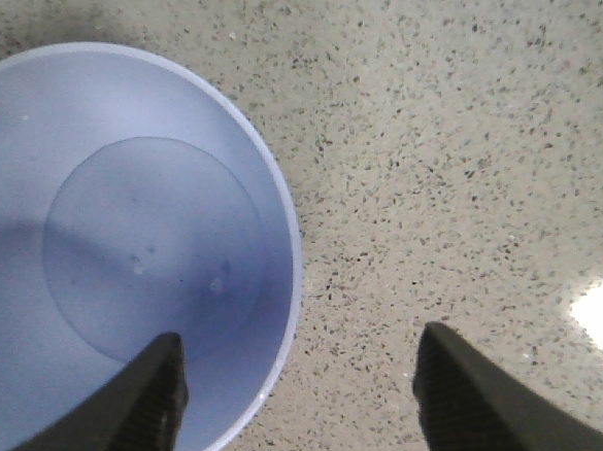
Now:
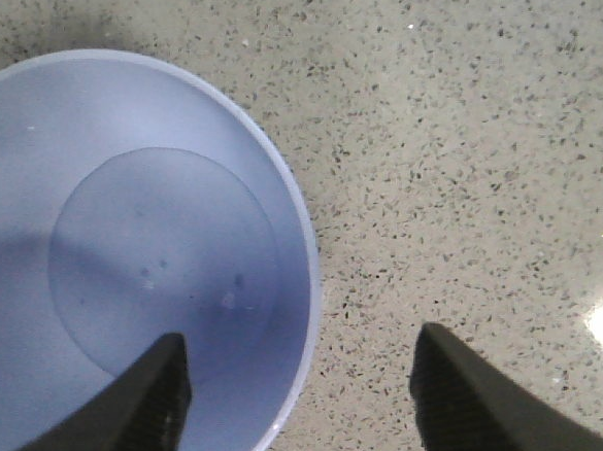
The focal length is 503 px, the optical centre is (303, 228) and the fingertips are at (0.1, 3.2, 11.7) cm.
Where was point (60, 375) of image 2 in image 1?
[56, 356]
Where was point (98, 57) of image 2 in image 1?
[89, 49]
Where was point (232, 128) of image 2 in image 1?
[220, 118]
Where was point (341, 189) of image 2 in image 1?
[324, 177]
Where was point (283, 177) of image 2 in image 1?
[269, 166]
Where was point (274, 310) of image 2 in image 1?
[261, 293]
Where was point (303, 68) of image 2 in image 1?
[287, 61]
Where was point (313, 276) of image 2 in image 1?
[296, 261]
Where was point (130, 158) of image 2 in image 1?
[122, 147]
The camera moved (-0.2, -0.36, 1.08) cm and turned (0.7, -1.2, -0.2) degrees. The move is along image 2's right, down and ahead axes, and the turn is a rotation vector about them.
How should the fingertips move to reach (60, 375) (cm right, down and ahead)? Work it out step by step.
Same point in image 1: (56, 356)
Lens distortion: small
With the camera's turn undone = (56, 356) rotated by (-0.7, 1.2, 0.2) degrees = (68, 360)
Parallax in y = 360 - 375 = -15 px
Pixels from centre = 360 - 228 = 132 px
Depth = (focal length · move down - pixels from centre · move ahead) / parallax = (503 · (-0.36) - 132 · 1.08) / (-15) = (-181.08 - 142.56) / (-15) = -323.64 / (-15) = 21.6 cm
Right of the camera ≈ -10.3 cm
Down from the camera ≈ 6.2 cm
From the fingertips = (right, down, depth) - fingertips = (-10.3, 6.2, 21.6) - (0.1, 3.2, 11.7) = (-10.4, 3.0, 9.9) cm
Between the fingers? no
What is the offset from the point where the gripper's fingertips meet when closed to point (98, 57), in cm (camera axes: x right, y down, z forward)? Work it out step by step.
Same point in image 1: (89, 49)
Lens distortion: small
With the camera's turn undone = (89, 49) rotated by (-0.7, 1.2, 0.2) degrees = (103, 57)
Parallax in x = 103 - 98 = 5 px, too small to triangulate
Estimated depth ≈ 16.4 cm
Right of the camera = (x - centre x) · depth / focal length = (98 - 303) · 16.4 / 503 = -6.7 cm
Down from the camera = (y - centre y) · depth / focal length = (57 - 228) · 16.4 / 503 = -5.6 cm
From the fingertips = (right, down, depth) - fingertips = (-6.7, -5.6, 16.4) - (0.1, 3.2, 11.7) = (-6.8, -8.8, 4.7) cm
Between the fingers? no
